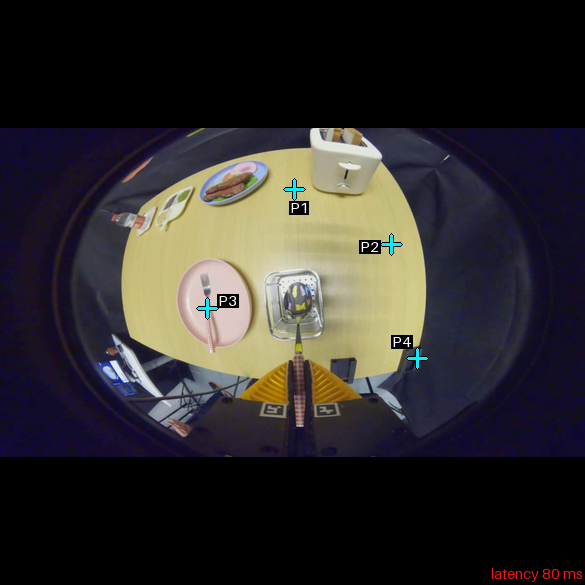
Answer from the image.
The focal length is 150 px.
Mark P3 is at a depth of 31.2 cm.
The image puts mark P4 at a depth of 24.8 cm.
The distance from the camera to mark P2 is 27.4 cm.
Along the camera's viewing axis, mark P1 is 29.0 cm out.
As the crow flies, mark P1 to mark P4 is 56.5 cm.
